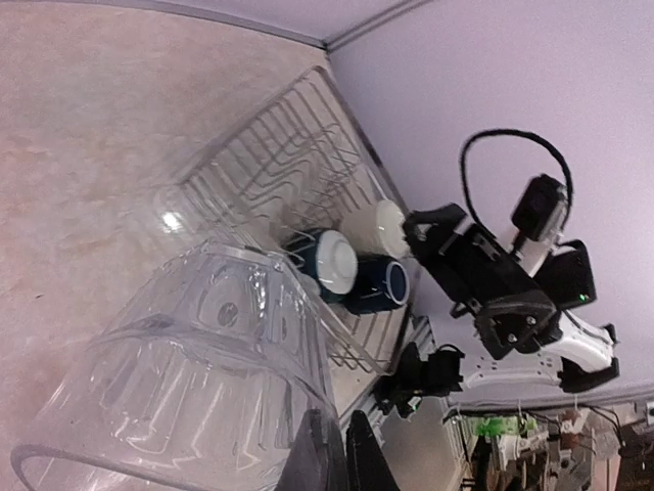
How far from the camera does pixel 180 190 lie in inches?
16.72

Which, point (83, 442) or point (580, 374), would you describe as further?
point (580, 374)

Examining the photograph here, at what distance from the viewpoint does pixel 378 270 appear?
21.73 inches

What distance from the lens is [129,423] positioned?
0.30m

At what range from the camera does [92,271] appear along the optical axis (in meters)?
0.32

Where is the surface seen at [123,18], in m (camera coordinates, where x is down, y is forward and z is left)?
(-0.317, 0.378, 0.287)

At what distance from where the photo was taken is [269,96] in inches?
23.71

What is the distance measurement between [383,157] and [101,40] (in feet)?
2.11

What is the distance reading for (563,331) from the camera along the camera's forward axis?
1.337ft

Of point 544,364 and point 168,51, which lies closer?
point 168,51

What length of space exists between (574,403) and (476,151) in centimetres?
68.1

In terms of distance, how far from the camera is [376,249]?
573 millimetres

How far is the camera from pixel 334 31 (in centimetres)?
78.5

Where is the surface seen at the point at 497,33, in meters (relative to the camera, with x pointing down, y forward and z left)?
(-0.446, 0.609, -0.354)

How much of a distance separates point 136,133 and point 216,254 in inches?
7.25

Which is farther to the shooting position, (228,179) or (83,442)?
(228,179)

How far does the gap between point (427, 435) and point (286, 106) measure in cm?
82.4

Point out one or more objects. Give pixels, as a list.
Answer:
- clear glass (193, 369)
